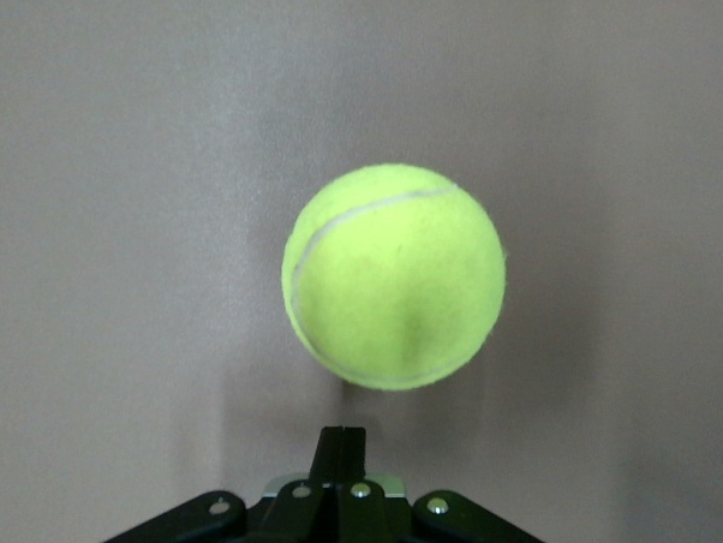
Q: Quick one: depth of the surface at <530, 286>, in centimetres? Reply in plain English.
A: The surface at <530, 286> has a depth from the camera of 16.8 cm.
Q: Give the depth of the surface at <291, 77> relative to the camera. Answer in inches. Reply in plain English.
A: Seen from the camera, the surface at <291, 77> lies at a depth of 6.4 in.
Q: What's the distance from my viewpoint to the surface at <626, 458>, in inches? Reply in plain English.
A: Seen from the camera, the surface at <626, 458> lies at a depth of 6.8 in.
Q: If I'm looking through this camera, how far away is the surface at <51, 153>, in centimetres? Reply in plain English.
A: Measured from the camera, the surface at <51, 153> is 16.3 cm away.
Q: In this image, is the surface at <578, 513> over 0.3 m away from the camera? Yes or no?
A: No.
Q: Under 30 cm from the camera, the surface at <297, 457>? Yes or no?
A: Yes.
